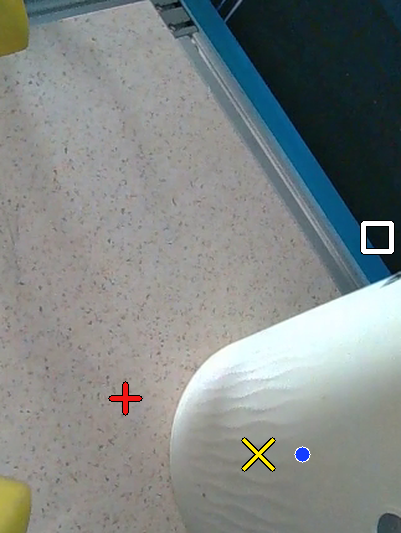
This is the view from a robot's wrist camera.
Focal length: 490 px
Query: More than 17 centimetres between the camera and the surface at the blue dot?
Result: yes
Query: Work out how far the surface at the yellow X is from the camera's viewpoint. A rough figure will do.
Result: It's 30 centimetres away.
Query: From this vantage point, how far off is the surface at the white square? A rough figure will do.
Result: 64 centimetres.
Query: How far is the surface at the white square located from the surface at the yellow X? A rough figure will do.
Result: Somewhere around 42 centimetres.
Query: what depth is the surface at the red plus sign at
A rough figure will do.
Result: The depth is 42 centimetres.
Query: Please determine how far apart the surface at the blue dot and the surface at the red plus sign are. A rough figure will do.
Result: Somewhere around 20 centimetres.
